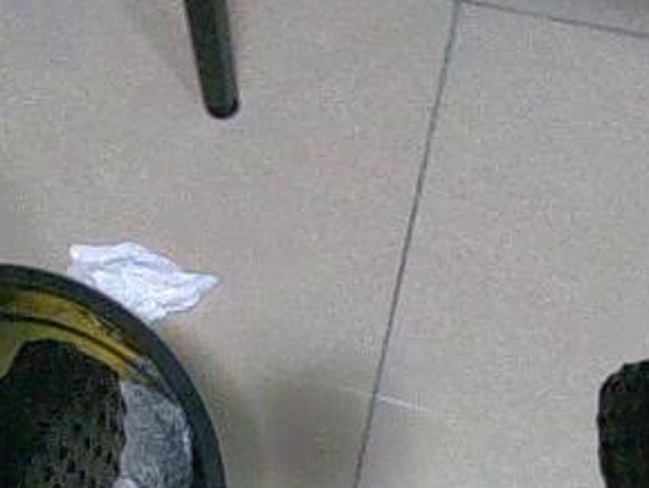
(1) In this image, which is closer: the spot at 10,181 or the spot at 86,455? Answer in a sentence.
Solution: The spot at 86,455 sits closer.
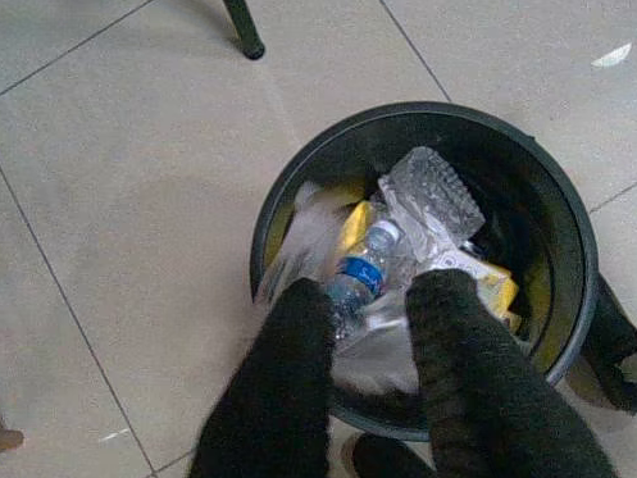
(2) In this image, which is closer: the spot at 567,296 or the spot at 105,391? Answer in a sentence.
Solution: The spot at 567,296 sits closer.
